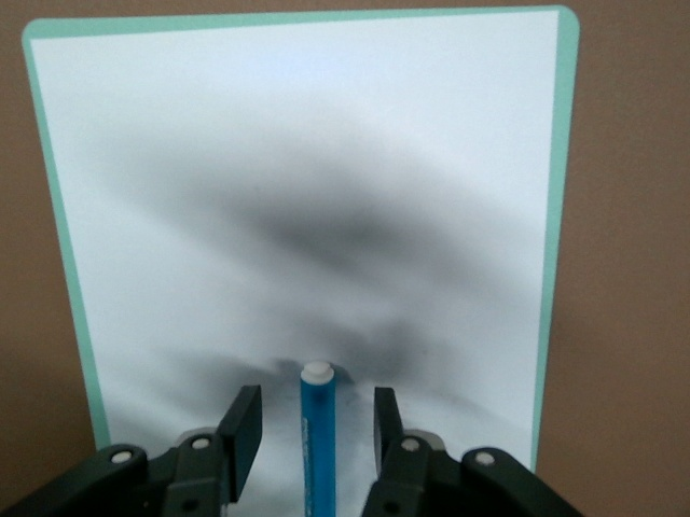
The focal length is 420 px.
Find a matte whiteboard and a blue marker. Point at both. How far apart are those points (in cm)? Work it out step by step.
Matte whiteboard: at (302, 194), depth ≈ 18.0 cm
Blue marker: at (317, 436), depth ≈ 18.4 cm
Difference in the image plane ≈ 10.7 cm
Depth difference = 18.4 − 18.0 = 0.4 cm
Distance = √(difference in the image plane² + depth difference²) = √(10.7² + 0.4²) = 10.7 cm
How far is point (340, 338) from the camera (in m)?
0.20
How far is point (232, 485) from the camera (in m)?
0.12
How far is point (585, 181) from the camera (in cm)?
17.8
